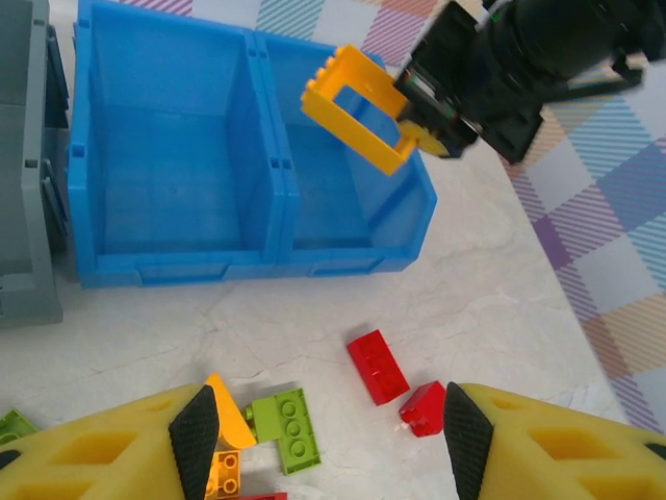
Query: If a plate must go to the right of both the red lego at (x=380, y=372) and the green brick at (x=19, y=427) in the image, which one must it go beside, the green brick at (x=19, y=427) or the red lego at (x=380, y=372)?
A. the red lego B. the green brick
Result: A.
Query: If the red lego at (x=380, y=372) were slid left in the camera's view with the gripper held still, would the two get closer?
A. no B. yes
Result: B.
